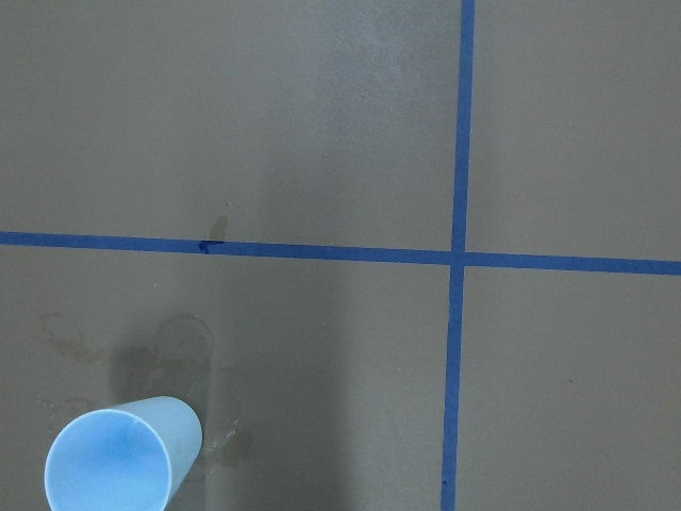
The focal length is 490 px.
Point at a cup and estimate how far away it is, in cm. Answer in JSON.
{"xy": [123, 457], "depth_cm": 34.4}
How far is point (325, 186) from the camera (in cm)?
36.6
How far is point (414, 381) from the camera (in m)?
0.356
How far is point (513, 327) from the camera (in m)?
0.354
